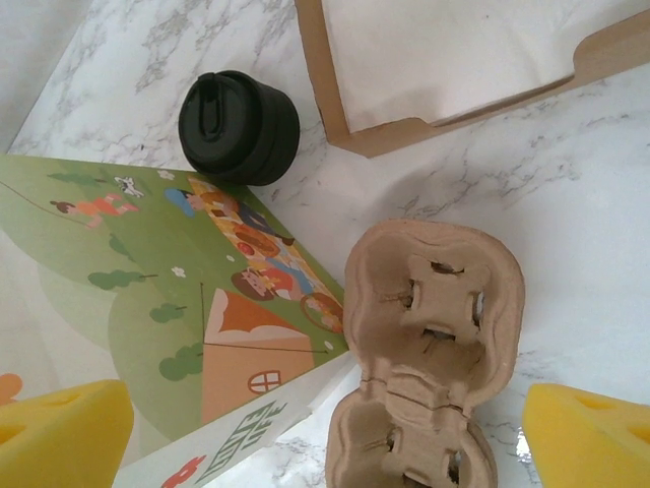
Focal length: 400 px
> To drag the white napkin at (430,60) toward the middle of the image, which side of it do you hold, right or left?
left
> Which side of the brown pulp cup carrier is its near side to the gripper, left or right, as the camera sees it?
left
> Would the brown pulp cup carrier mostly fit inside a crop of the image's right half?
yes
